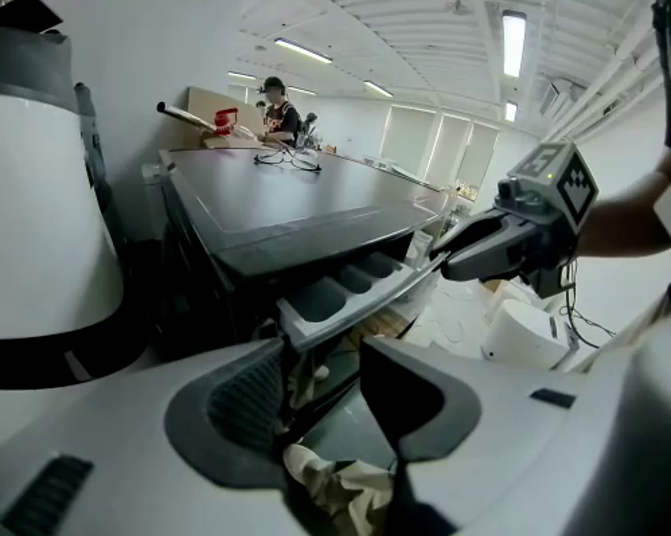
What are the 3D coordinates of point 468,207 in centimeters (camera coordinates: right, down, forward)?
(372.6, -158.5, 497.7)

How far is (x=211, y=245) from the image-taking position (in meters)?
0.125

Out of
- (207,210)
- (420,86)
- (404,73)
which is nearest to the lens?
(207,210)

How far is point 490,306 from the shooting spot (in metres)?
2.054

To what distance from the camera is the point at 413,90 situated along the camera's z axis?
12.497 feet

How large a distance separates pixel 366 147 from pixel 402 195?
6.660 m

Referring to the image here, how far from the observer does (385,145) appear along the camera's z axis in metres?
5.618

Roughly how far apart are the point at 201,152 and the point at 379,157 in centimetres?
657.5

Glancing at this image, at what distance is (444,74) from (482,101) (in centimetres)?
124.4

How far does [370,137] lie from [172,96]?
6.156m

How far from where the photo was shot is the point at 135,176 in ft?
2.743

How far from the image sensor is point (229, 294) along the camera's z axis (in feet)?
0.356

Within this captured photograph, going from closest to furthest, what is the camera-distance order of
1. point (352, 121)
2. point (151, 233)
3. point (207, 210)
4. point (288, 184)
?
point (207, 210)
point (288, 184)
point (151, 233)
point (352, 121)

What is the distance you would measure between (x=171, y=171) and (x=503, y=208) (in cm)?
47.6

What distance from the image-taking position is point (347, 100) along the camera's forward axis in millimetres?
5261

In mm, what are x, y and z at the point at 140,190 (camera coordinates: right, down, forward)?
(-1247, -466, 908)

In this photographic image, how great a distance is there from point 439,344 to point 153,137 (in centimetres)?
254.7

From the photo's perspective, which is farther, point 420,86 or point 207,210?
point 420,86

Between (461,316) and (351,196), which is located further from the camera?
(461,316)

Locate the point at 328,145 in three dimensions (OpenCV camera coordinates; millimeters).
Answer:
(-183, -4124, 6100)

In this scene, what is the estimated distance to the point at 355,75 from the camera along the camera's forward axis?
365.6cm

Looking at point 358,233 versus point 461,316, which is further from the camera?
point 461,316

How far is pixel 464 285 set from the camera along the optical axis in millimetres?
2476
